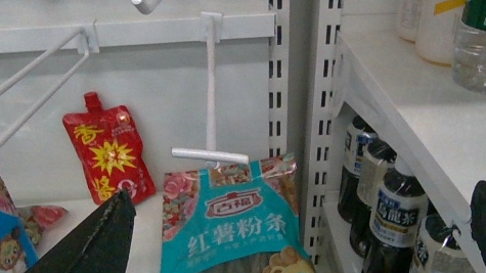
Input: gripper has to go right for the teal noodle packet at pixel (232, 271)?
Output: No.
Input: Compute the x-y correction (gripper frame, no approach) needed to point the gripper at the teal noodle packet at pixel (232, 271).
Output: 40 millimetres left, then 302 millimetres down.
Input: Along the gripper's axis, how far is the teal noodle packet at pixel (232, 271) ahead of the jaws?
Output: 224 millimetres forward.
